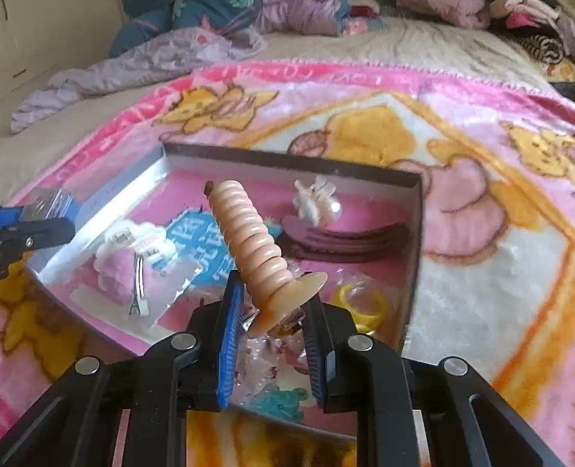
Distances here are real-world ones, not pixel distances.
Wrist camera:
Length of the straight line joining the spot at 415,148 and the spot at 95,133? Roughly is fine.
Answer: Approximately 54 cm.
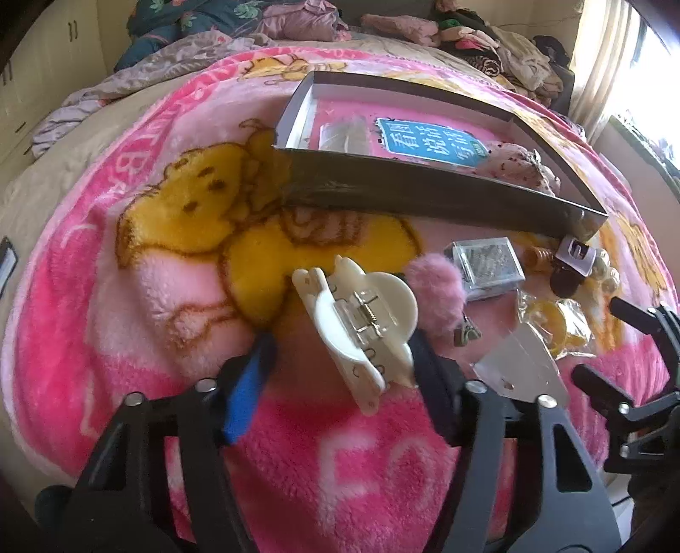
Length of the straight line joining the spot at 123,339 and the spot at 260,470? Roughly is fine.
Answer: Approximately 10 cm.
